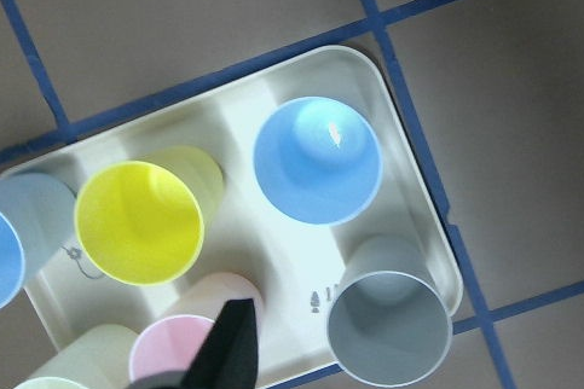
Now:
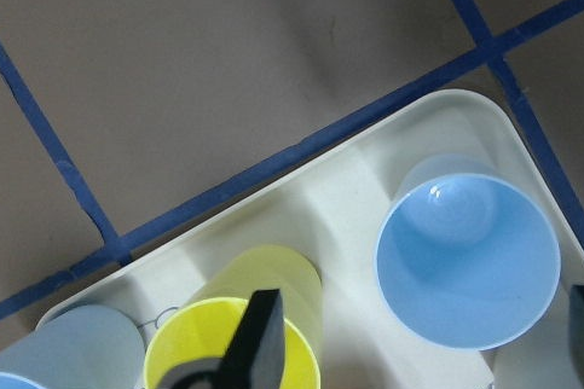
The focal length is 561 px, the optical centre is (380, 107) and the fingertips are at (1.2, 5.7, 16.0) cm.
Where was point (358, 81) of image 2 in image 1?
[272, 29]
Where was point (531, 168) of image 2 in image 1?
[393, 117]
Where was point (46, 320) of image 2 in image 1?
[2, 180]
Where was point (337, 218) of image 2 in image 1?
[243, 132]
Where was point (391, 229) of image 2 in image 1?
[276, 140]
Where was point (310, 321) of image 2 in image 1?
[207, 203]
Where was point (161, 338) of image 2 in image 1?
[88, 191]
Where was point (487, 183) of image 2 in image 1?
[358, 121]
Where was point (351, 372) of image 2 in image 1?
[239, 256]
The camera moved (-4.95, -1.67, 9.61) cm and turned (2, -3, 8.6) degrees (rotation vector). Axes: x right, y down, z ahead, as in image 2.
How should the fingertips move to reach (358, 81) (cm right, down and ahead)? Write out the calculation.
Match in image 1: (272, 29)
Lens distortion: small
Corrected for the turn = (272, 29) rotated by (-2, 3, -8.6) degrees = (294, 64)
Disparity in x = 294 - 358 = -64 px
Pixels from centre = 294 - 380 = -86 px
Depth = (focal length * move right - pixels from centre * move ahead) / disparity = (561 * (-4.95) - (-86) * 9.61) / (-64) = (-2776.95 - (-826.46)) / (-64) = -1950.49 / (-64) = 30.5 cm
Right of the camera = (x - centre x) * depth / focal length = (358 - 380) * 30.5 / 561 = -1.2 cm
Down from the camera = (y - centre y) * depth / focal length = (81 - 107) * 30.5 / 561 = -1.4 cm
From the fingertips = (right, down, depth) - fingertips = (-1.2, -1.4, 30.5) - (1.2, 5.7, 16.0) = (-2.4, -7.1, 14.5) cm
Between the fingers? no
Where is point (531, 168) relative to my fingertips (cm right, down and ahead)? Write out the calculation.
Match in image 1: (393, 117)
Lens distortion: small
Corrected for the turn = (393, 117) rotated by (-2, 3, -8.6) degrees = (425, 132)
Disparity in x = 425 - 531 = -106 px
Pixels from centre = 425 - 380 = 45 px
Depth = (focal length * move right - pixels from centre * move ahead) / disparity = (561 * (-4.95) - 45 * 9.61) / (-106) = (-2776.95 - 432.45) / (-106) = -3209.4 / (-106) = 30.3 cm
Right of the camera = (x - centre x) * depth / focal length = (531 - 380) * 30.3 / 561 = 8.2 cm
Down from the camera = (y - centre y) * depth / focal length = (168 - 107) * 30.3 / 561 = 3.3 cm
From the fingertips = (right, down, depth) - fingertips = (8.2, 3.3, 30.3) - (1.2, 5.7, 16.0) = (7.0, -2.4, 14.3) cm
Between the fingers? no
